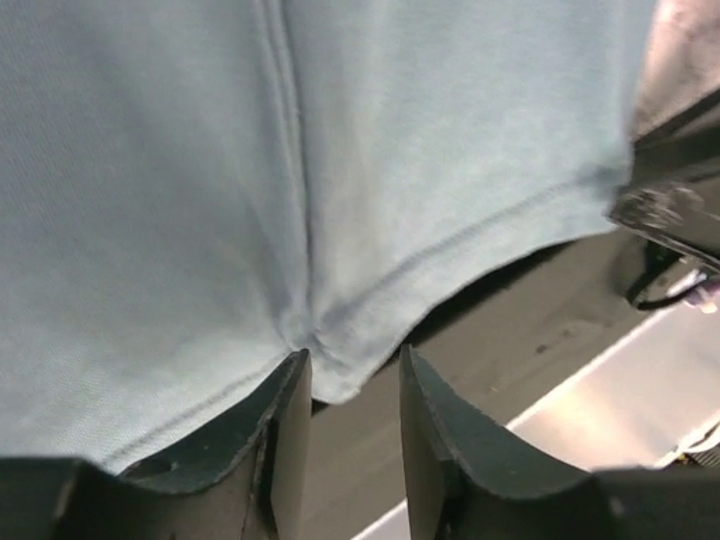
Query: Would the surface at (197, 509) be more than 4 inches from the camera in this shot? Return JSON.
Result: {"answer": false}
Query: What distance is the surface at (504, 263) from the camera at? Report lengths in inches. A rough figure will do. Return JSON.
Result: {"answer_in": 9}
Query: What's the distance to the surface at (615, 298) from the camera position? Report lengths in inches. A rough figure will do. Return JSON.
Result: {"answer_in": 11}
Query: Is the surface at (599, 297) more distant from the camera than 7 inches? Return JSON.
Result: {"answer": true}
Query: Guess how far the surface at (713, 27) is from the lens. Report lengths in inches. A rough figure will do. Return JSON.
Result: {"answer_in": 8}
